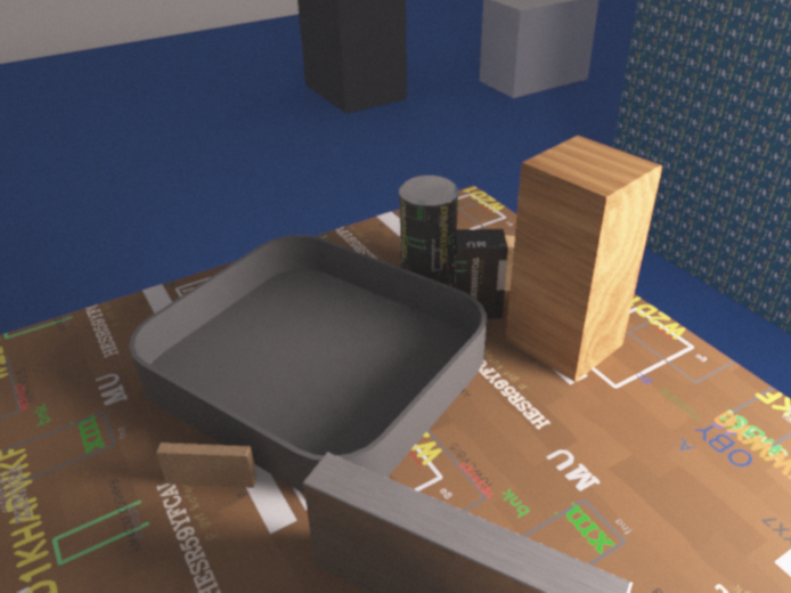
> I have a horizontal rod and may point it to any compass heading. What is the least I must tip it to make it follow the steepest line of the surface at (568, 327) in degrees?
~90 deg.
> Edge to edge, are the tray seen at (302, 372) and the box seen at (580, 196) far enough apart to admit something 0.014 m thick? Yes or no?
Yes.
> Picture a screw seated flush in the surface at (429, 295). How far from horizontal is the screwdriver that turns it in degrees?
~0 deg.
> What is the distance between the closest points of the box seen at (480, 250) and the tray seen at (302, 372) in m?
~0.009 m.
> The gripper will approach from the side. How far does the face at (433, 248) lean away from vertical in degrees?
~0 deg.
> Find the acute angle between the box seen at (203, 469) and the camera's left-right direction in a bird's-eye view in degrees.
~4 deg.
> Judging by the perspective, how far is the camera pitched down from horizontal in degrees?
~37 deg.
